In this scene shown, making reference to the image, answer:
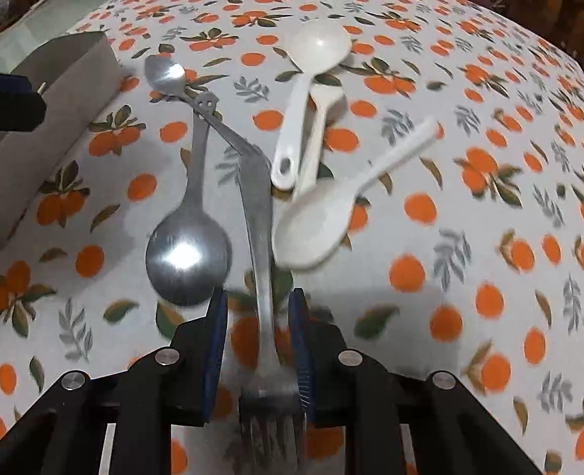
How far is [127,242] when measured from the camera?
0.527ft

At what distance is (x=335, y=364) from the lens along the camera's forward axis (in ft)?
0.26

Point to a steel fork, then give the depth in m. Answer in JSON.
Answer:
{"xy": [261, 245], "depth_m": 0.159}

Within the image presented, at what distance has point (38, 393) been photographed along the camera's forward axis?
0.382 feet

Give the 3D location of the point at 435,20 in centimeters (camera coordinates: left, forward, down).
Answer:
(-19.4, 29.5, -26.9)

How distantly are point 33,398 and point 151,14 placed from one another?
44.4cm

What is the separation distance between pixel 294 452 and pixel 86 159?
9.09 inches

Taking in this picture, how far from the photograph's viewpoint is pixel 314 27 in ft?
0.74

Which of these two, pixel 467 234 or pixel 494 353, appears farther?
pixel 467 234

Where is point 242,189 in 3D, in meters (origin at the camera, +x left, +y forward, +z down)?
(0.028, 0.176, -0.027)

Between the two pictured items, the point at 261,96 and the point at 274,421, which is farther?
the point at 261,96

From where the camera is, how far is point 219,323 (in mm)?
100

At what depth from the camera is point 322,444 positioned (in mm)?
118

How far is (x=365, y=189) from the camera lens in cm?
17.7

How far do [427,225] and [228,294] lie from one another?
11.5cm

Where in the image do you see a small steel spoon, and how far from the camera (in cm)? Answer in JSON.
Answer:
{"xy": [165, 73], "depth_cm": 22.2}

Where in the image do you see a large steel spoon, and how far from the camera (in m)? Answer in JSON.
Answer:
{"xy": [188, 260], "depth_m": 0.155}

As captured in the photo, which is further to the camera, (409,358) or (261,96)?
(261,96)

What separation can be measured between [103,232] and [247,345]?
110 millimetres

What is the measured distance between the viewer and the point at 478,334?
0.455ft
